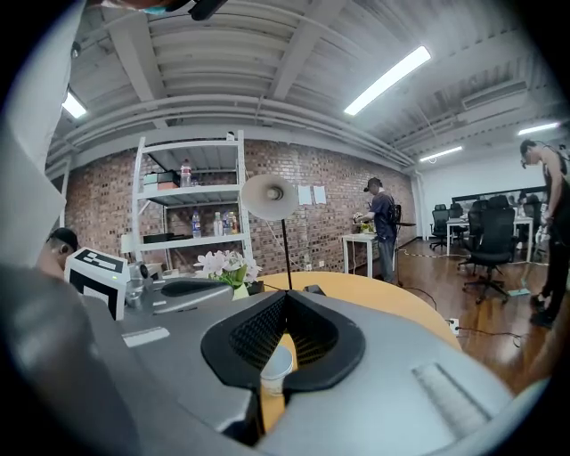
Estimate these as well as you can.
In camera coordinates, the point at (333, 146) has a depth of 225.8 cm.
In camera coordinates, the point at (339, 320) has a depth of 6.1 cm.
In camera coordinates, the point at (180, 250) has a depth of 133.7 cm.
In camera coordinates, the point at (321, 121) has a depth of 175.3 cm.
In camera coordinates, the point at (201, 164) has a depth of 130.1 cm.
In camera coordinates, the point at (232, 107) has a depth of 126.4 cm.
